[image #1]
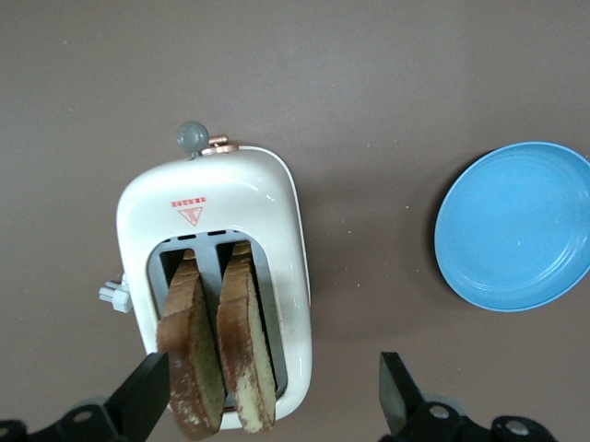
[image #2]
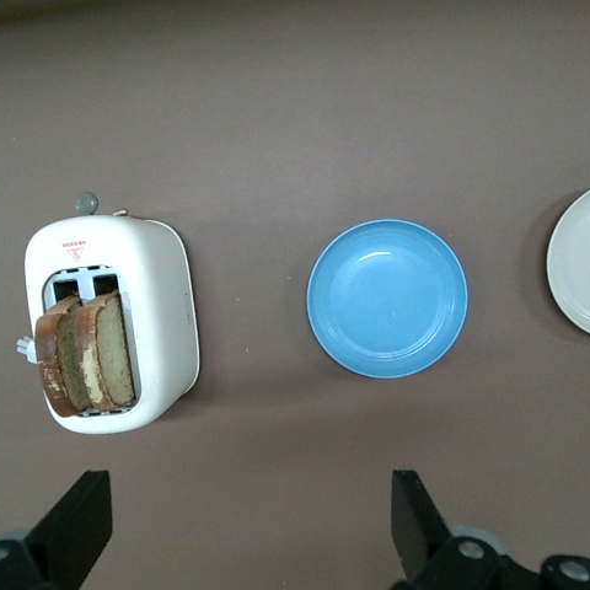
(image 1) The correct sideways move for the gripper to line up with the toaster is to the left.
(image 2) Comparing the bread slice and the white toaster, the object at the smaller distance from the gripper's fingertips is the bread slice.
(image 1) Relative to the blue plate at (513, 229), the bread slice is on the left in the image.
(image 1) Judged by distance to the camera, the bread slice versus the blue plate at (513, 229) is closer.
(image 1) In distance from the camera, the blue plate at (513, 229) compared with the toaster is farther.
